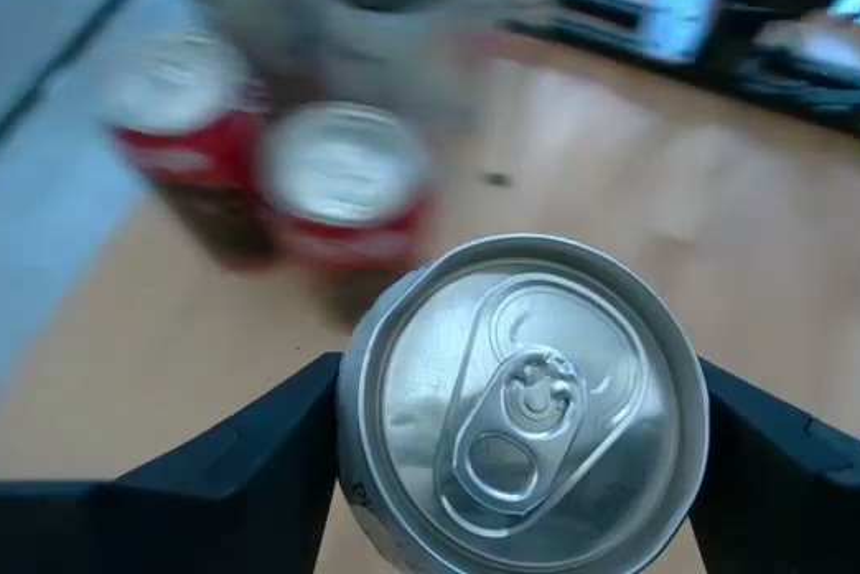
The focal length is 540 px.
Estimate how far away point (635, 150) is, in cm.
53.0
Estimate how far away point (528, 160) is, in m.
0.521
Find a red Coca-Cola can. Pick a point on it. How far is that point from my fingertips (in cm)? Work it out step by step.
Where the fingertips would meet: at (485, 376), depth ≈ 11.0 cm
Red Coca-Cola can: at (185, 106), depth ≈ 20.5 cm
Forward = object depth − fingertip depth = 20.5 − 11.0 = 9.5 cm
Right of the fingertips ≈ -10.7 cm
Down from the fingertips ≈ -8.7 cm
Total distance = √(forward² + right² + down²) = √(9.5² + (-10.7)² + (-8.7)²) = 16.7 cm
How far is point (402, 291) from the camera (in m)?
0.092
